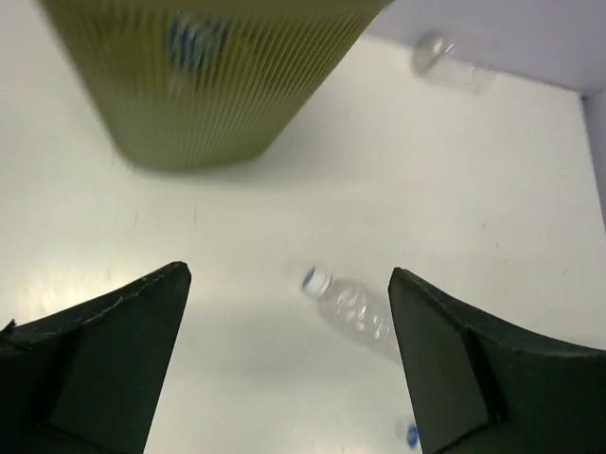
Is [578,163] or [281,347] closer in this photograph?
[281,347]

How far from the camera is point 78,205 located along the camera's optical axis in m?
0.397

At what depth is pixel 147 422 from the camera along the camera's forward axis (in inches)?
4.52

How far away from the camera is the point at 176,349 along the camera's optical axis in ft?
1.314

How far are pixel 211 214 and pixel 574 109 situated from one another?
728 millimetres

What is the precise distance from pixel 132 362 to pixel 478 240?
565mm

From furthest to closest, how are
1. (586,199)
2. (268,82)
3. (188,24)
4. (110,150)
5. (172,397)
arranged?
(586,199) > (110,150) > (172,397) > (268,82) > (188,24)

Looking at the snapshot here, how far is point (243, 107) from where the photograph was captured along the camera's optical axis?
0.301m

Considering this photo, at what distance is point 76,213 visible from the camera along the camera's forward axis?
0.395 m

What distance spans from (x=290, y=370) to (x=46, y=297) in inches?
10.61

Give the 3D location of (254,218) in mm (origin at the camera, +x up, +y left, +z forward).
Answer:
(14, 60, 459)

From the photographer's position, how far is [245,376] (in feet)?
1.372

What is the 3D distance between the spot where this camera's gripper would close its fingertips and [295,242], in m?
0.321

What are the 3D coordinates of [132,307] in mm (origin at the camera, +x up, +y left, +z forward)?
(-21, 47, 103)

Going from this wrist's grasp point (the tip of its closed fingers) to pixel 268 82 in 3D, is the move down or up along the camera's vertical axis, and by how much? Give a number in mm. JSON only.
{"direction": "up", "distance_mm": 125}

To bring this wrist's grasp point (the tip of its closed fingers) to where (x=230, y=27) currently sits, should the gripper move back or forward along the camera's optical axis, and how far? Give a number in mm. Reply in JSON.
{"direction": "forward", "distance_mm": 48}

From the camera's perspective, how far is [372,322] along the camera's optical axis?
0.483 metres

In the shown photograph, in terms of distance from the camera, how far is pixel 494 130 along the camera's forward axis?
63.1cm

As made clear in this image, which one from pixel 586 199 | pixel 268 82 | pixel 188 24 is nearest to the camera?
pixel 188 24

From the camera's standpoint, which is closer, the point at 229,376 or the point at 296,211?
the point at 229,376

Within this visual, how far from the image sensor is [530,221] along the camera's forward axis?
24.26 inches

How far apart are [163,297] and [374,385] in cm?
40.7

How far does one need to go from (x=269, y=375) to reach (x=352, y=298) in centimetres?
14.0

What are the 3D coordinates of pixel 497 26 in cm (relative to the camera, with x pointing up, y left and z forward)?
(31.4, -29.9, 56.6)

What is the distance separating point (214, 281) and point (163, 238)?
0.246 ft

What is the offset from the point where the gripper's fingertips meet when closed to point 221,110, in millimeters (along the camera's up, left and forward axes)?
(112, 59, 145)

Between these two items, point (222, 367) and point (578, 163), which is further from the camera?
point (578, 163)
